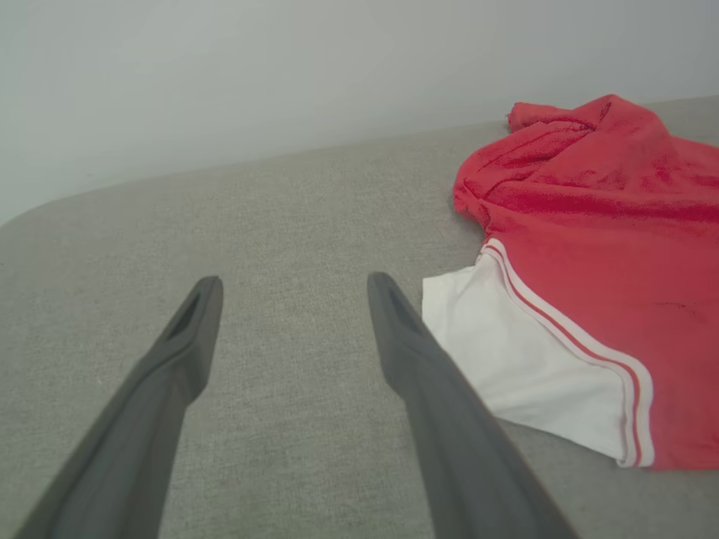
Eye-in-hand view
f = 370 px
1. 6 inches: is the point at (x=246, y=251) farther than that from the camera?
Yes.
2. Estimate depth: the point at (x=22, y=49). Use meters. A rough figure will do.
0.38 meters.
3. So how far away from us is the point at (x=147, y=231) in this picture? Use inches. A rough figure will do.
13 inches.
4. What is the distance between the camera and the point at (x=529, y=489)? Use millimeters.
57 millimeters.
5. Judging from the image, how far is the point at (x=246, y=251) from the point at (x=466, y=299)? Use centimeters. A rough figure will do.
17 centimeters.
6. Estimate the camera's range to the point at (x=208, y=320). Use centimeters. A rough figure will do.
9 centimeters.
